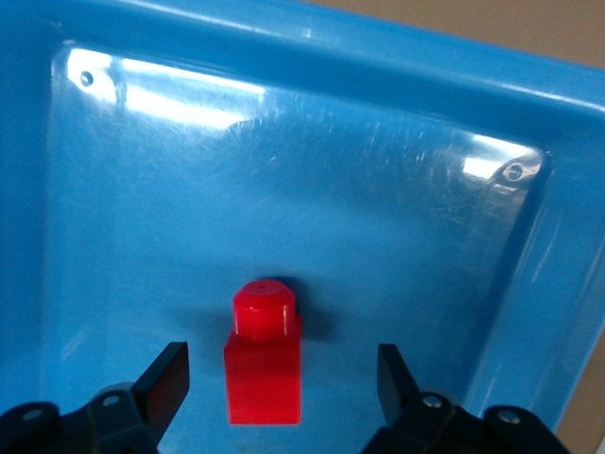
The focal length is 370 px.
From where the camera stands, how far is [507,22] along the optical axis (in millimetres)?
139

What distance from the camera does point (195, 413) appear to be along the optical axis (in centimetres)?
18.8

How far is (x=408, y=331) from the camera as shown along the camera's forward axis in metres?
0.175

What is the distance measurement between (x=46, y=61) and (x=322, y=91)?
10.8cm

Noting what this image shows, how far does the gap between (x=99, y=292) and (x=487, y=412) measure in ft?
0.538

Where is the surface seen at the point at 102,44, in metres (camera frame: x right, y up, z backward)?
(-0.079, 0.073, -0.141)

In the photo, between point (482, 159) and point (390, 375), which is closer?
point (390, 375)

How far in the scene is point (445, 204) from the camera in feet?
0.522

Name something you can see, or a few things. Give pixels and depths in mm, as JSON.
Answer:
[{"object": "red block", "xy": [262, 379], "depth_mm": 146}, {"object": "blue tray", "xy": [285, 190], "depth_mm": 157}]

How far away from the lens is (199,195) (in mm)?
158

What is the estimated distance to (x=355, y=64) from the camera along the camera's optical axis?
0.402 feet

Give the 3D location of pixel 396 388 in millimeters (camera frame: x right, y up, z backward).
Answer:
(29, -51, -118)

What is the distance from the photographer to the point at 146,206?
0.160 m

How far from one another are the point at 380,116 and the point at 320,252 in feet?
0.206

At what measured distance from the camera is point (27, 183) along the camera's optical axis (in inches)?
5.96

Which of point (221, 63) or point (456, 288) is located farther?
point (456, 288)

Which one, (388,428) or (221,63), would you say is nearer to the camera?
(388,428)

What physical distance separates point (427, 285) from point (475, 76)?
0.298ft
